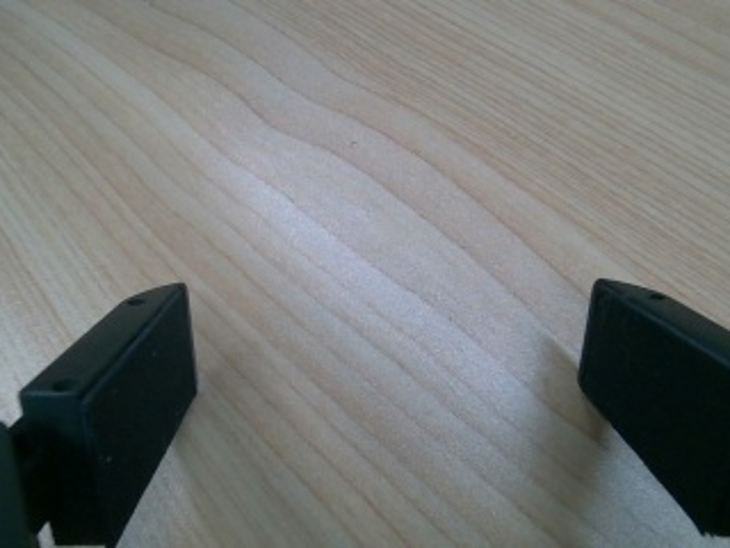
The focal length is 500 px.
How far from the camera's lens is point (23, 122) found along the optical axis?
0.132 m

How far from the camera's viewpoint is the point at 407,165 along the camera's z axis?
0.130m

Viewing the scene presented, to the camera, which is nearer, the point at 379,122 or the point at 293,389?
the point at 293,389

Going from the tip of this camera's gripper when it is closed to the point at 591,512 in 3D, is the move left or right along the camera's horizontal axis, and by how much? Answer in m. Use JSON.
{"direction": "right", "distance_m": 0.037}

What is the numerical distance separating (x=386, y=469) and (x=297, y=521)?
0.74 inches

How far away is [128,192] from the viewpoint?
122mm

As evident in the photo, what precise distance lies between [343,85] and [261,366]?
0.086 metres

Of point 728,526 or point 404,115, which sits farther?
point 404,115

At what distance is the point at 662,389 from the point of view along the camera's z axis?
7.1 centimetres

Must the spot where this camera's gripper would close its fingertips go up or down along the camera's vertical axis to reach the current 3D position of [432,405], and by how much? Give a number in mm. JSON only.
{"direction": "down", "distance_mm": 20}

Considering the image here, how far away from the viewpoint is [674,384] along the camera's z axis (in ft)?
0.227

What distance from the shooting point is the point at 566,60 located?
0.153 m

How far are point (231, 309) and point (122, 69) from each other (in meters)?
0.087

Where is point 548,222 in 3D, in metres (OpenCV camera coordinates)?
(0.045, -0.013, 0.123)

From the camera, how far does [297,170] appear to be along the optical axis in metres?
0.128

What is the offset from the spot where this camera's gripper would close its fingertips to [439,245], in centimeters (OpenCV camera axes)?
(1.3, -1.3, 0.6)

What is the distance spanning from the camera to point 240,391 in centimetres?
10.0

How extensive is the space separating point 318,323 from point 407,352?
20 mm

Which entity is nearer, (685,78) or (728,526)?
(728,526)

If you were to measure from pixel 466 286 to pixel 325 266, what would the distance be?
33 mm

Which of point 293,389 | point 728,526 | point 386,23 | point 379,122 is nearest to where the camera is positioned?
point 728,526

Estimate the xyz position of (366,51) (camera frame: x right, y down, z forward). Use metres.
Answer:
(0.000, -0.068, 0.151)

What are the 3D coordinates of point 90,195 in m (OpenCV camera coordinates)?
(-0.069, -0.020, 0.121)

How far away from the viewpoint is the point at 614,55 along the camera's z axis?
155 millimetres

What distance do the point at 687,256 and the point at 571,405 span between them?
5.0 cm

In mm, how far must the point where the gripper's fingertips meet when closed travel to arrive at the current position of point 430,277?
12

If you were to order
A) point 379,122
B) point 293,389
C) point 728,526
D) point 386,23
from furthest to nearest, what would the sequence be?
1. point 386,23
2. point 379,122
3. point 293,389
4. point 728,526
